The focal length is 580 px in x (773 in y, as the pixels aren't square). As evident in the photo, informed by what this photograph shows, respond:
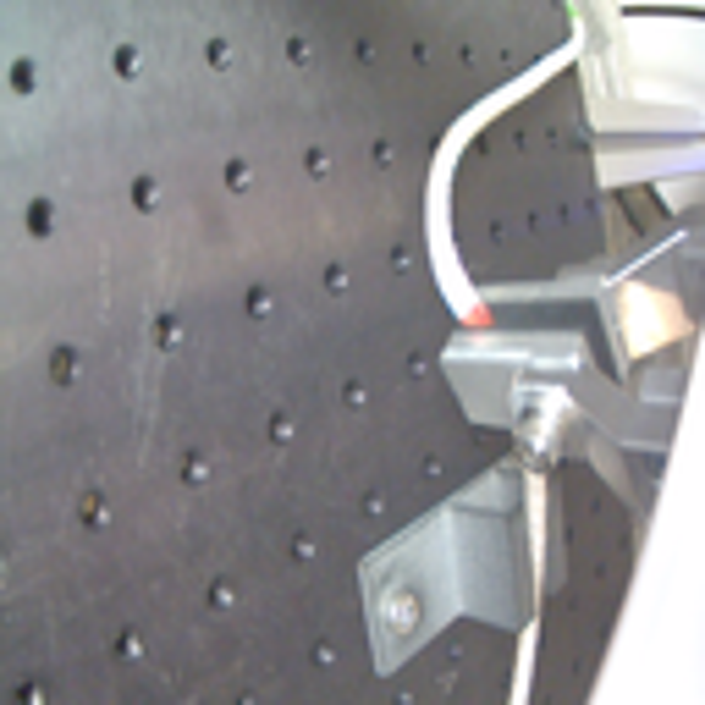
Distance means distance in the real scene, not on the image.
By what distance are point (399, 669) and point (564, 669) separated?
10.4cm

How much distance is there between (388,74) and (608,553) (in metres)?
0.196

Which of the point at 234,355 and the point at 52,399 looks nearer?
the point at 52,399

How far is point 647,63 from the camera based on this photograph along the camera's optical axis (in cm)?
64.9

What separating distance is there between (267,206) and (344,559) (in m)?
0.076

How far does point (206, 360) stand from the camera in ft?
0.446

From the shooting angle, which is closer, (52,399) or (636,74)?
(52,399)

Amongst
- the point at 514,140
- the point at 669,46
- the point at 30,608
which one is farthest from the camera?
the point at 669,46

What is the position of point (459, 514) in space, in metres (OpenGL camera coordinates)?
(0.035, -0.039, -0.177)

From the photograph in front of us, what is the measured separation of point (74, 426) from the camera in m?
0.116

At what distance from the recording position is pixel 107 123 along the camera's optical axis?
121mm

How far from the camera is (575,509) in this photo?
0.235m

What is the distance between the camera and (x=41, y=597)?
11.0 centimetres

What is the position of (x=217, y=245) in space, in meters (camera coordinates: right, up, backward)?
(-0.032, 0.020, -0.138)

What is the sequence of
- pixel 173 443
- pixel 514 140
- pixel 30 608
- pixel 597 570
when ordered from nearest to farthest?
pixel 30 608 < pixel 173 443 < pixel 514 140 < pixel 597 570

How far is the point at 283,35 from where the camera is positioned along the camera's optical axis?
151mm

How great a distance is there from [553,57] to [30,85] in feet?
0.662

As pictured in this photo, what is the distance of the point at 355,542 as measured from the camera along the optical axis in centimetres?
16.2

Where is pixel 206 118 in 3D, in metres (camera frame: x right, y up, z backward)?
(-0.035, 0.044, -0.137)

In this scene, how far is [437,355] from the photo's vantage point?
0.184 m

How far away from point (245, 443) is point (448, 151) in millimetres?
96
